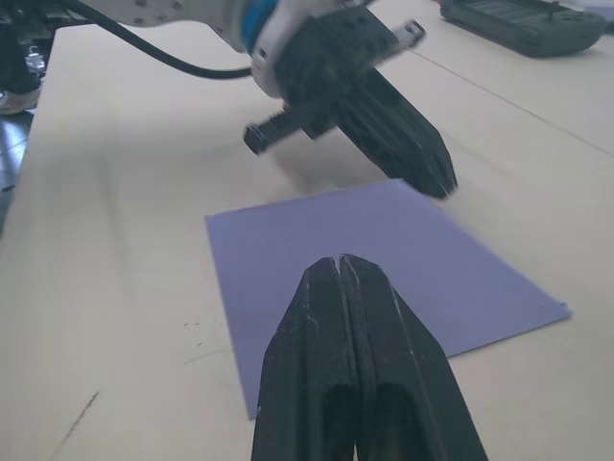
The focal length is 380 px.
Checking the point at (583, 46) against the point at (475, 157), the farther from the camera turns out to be the point at (583, 46).
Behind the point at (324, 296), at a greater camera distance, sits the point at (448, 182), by 132 mm.
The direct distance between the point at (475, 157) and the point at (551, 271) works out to 105 mm.
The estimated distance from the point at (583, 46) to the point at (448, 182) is 379 mm.
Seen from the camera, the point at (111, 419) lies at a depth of 134 mm.
